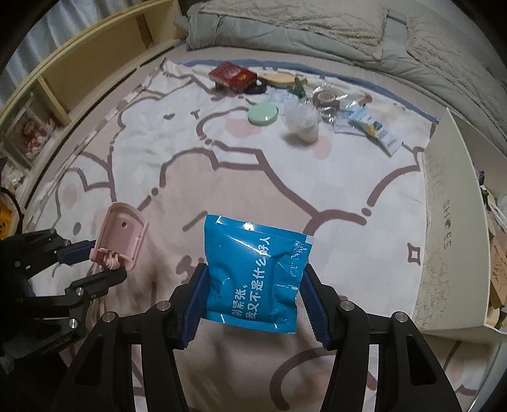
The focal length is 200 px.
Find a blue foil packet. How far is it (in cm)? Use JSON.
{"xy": [253, 269], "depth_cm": 10.1}
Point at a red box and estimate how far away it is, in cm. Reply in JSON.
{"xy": [233, 76], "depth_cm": 30.9}
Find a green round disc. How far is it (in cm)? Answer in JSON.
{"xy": [263, 115], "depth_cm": 28.4}
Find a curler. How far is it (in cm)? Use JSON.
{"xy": [122, 236], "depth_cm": 12.7}
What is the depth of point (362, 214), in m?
0.204
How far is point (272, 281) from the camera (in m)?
0.101
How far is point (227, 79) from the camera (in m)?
0.310
